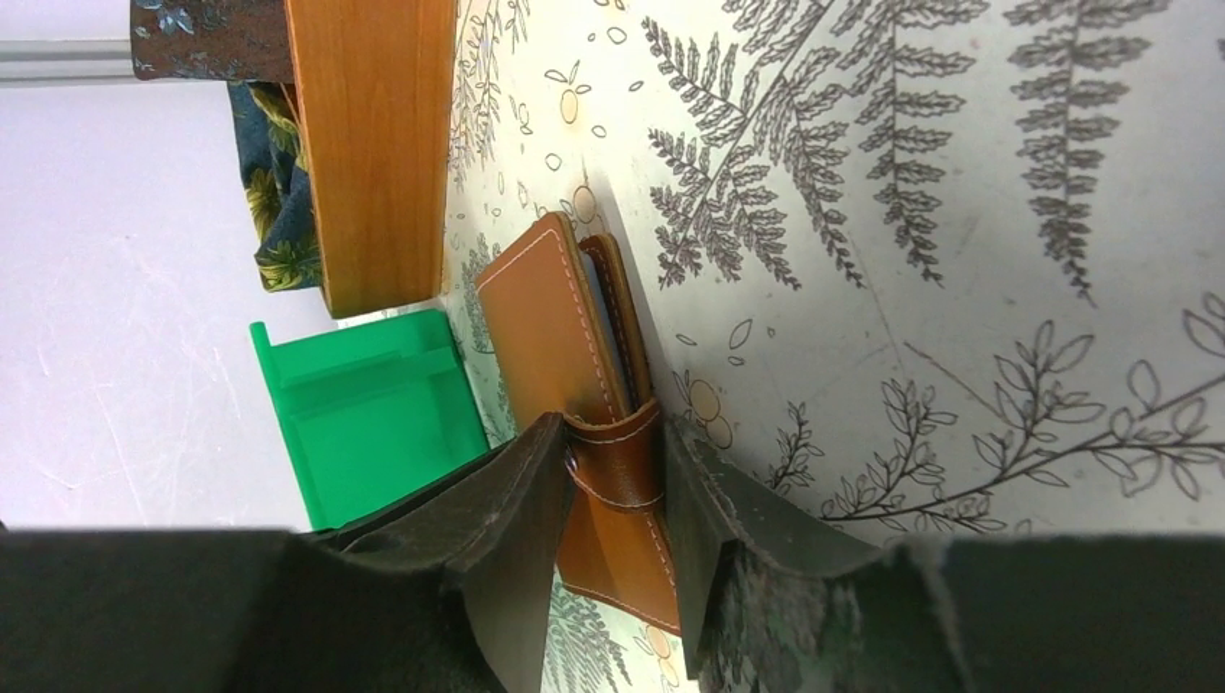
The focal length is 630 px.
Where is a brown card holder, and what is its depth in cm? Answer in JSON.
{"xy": [568, 376], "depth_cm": 15.9}
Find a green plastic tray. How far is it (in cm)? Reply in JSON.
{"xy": [367, 381], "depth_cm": 26.4}
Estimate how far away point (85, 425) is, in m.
0.563
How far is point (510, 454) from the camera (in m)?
0.115
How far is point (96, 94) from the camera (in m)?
0.600
